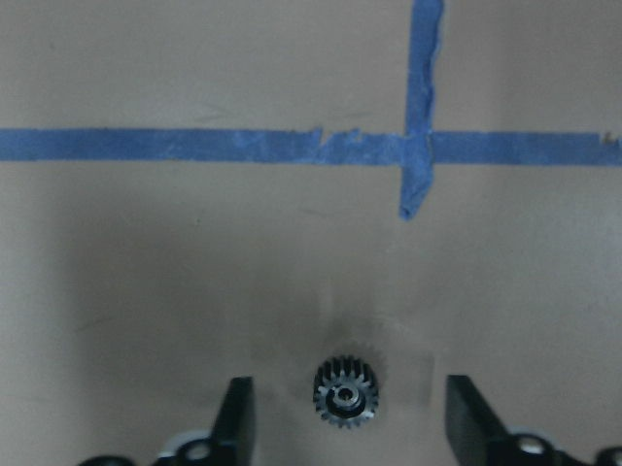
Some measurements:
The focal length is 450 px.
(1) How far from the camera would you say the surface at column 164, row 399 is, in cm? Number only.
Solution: 16.3
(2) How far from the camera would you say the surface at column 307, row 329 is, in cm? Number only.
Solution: 15.5
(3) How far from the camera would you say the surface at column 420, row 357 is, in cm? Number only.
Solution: 15.6
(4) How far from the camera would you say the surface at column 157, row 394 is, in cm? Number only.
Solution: 16.2
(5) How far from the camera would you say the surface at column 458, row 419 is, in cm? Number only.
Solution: 13.9
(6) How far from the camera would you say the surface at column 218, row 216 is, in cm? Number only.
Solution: 14.6
